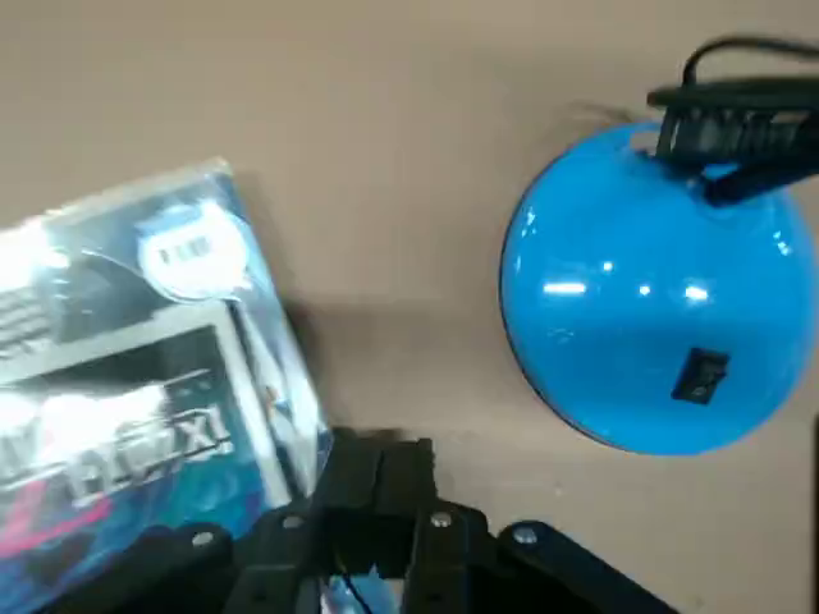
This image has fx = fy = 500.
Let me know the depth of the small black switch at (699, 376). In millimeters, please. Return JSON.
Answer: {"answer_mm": 185}
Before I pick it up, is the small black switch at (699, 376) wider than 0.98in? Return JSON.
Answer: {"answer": false}
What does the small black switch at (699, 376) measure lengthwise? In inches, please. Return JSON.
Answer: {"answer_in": 0.8}
